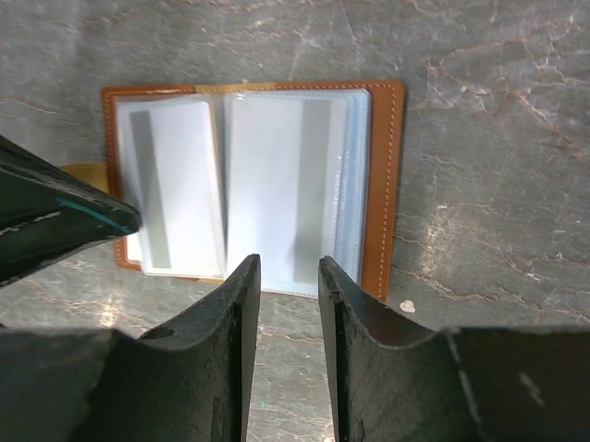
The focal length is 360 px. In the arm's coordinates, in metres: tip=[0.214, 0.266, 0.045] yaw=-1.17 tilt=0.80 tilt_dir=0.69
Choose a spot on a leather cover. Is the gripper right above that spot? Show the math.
Leather cover: pixel (385, 91)
Going straight down, the gripper lands at: (303, 252)
Gap right in the picture ≈ 0.037 m
Gap up in the picture ≈ 0.072 m
Picture right, in the arm's axes = (cos(yaw), sin(yaw)) = (cos(-1.17), sin(-1.17)) = (0.390, -0.921)
Picture up, in the arm's axes = (-sin(yaw), cos(yaw)) = (0.921, 0.390)
Move = gap right × picture right + gap up × picture up = 0.037 × (0.390, -0.921) + 0.072 × (0.921, 0.390) = (0.081, -0.006) m
Goal = tip + move = (0.214, 0.266) + (0.081, -0.006) = (0.295, 0.260) m
Length of the move = √(0.081² + (-0.006)²) = 0.081 m
Lined up (within 0.02 m)? 0.081 ≥ 0.02, so no
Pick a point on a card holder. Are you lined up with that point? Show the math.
Card holder: pixel (353, 234)
Going straight down, the gripper lands at: (303, 252)
Gap right in the picture ≈ 0.024 m
Gap up in the picture ≈ 0.010 m
Picture right, in the arm's axes = (cos(yaw), sin(yaw)) = (cos(-1.17), sin(-1.17)) = (0.390, -0.921)
Picture up, in the arm's axes = (-sin(yaw), cos(yaw)) = (0.921, 0.390)
Move = gap right × picture right + gap up × picture up = 0.024 × (0.390, -0.921) + 0.010 × (0.921, 0.390) = (0.019, -0.018) m
Goal = tip + move = (0.214, 0.266) + (0.019, -0.018) = (0.233, 0.248) m
Length of the move = √(0.019² + (-0.018)²) = 0.026 m
Lined up (within 0.02 m)? 0.026 ≥ 0.02, so no
